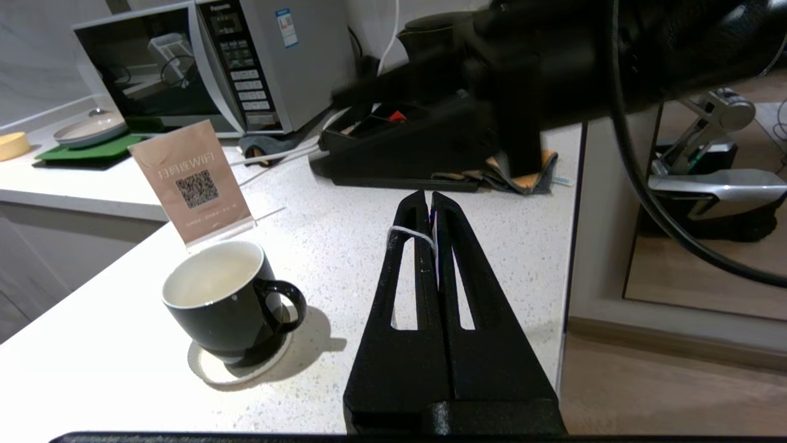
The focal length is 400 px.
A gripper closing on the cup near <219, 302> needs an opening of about 12 cm.
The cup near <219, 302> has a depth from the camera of 32 cm.
